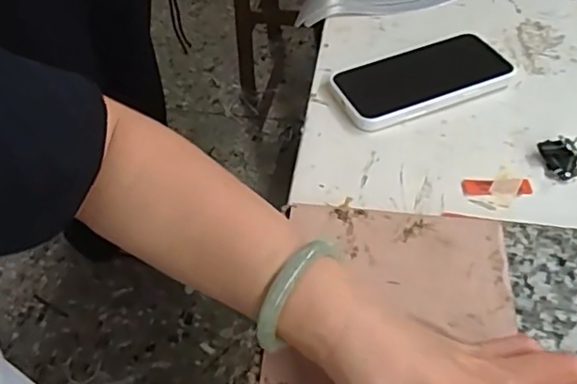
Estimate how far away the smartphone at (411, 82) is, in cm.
57.1
